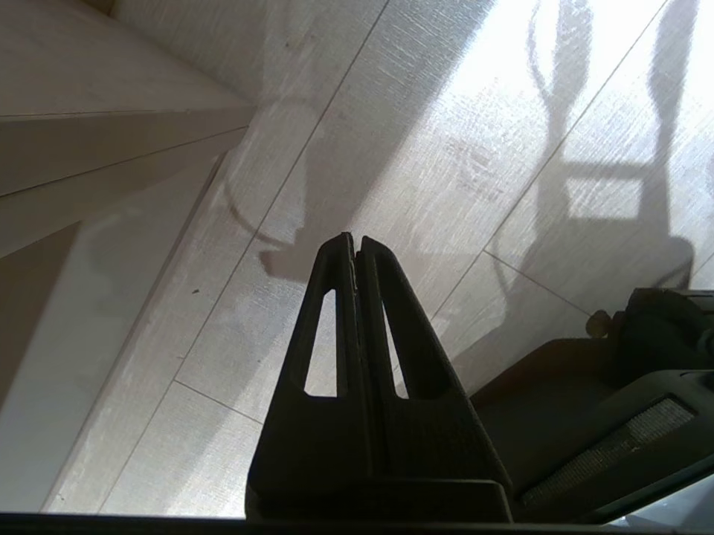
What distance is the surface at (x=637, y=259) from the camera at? 49.8 cm.
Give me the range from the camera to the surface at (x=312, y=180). 44.7 cm.
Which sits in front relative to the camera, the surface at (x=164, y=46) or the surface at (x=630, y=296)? The surface at (x=164, y=46).
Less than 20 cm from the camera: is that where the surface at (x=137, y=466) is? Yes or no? No.
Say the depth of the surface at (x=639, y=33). 42.6 cm.
